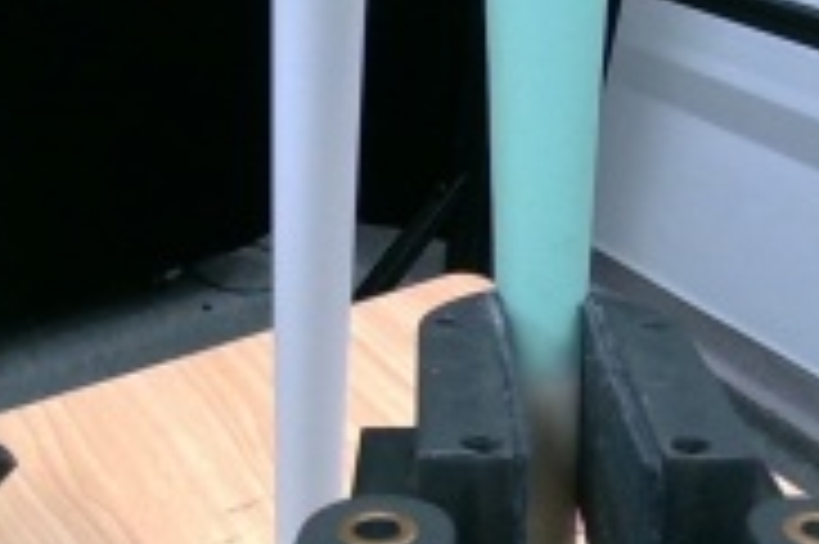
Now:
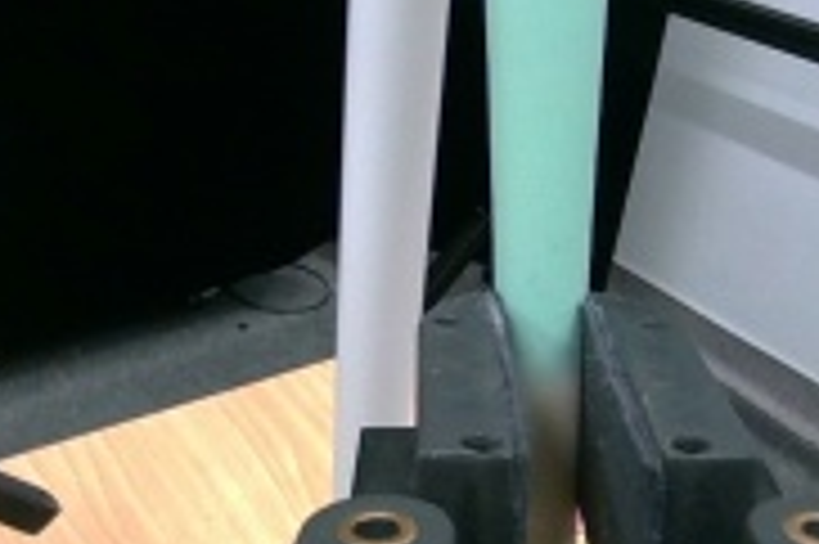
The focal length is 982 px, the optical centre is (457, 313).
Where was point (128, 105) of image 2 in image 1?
[85, 84]
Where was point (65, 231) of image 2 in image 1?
[23, 212]
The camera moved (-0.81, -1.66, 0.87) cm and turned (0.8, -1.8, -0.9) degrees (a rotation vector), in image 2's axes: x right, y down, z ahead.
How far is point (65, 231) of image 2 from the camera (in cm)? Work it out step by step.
Match in image 1: (23, 212)
Lens distortion: small
Corrected for the turn = (23, 212) rotated by (-0.8, 1.8, 0.9) degrees = (61, 221)
Parallax in y = 221 - 231 = -10 px
Pixels from centre = 221 - 313 = -92 px
Depth = (focal length * move down - pixels from centre * move ahead) / parallax = (982 * (-1.66) - (-92) * 0.87) / (-10) = (-1630.12 - (-80.04)) / (-10) = -1550.08 / (-10) = 155.0 cm
